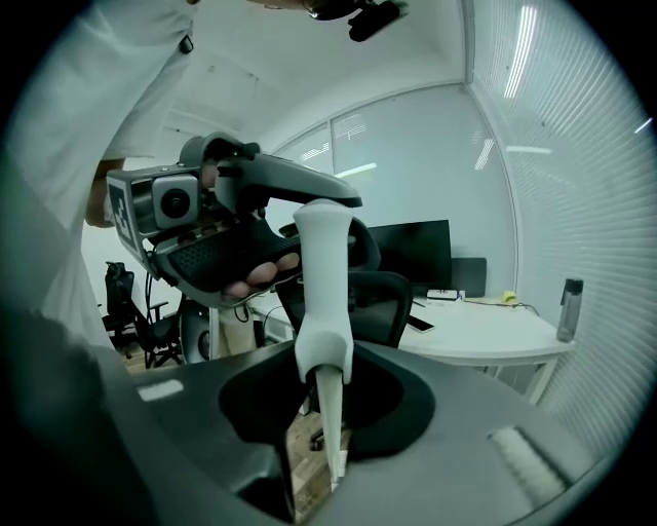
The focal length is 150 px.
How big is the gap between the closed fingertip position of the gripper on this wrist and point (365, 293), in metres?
0.301

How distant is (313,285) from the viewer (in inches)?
3.16

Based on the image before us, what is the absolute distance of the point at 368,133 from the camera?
1.040m

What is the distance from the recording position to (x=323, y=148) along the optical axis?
1264 mm

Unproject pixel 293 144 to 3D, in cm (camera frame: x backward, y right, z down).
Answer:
(-146.2, -39.1, -130.0)

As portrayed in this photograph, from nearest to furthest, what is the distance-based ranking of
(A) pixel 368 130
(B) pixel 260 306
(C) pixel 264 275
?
1. (C) pixel 264 275
2. (B) pixel 260 306
3. (A) pixel 368 130

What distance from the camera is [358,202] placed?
0.337 ft

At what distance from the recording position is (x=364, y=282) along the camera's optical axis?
1.211ft

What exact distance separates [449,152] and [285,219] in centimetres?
150.7

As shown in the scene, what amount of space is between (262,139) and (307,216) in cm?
254.4

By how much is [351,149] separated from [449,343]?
1424 millimetres

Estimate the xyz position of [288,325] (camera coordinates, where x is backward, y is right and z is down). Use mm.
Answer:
(-731, -197, 321)

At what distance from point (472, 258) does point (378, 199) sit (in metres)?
0.733

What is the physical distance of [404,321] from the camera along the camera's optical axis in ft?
1.248

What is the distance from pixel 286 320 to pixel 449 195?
121.5 centimetres

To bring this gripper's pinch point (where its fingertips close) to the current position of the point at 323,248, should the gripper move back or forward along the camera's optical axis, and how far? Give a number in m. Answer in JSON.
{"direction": "back", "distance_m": 0.030}

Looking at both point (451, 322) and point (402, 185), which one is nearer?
point (451, 322)

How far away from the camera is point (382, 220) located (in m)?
1.050

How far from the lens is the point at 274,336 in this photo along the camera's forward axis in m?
1.734

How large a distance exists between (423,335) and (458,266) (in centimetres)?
58.3

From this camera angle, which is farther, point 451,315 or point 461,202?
point 461,202

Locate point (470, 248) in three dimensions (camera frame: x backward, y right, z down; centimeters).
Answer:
(-75.7, 88.0, -8.1)

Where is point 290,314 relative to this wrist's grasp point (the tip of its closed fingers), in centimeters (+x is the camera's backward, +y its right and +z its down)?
(-53.1, -15.8, 17.9)

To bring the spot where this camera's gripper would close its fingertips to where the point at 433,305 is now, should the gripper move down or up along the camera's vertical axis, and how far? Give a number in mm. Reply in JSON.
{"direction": "down", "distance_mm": 189}

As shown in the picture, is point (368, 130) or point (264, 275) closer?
point (264, 275)

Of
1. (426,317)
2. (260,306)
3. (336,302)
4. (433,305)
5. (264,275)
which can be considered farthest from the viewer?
(260,306)

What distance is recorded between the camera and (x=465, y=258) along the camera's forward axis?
745 millimetres
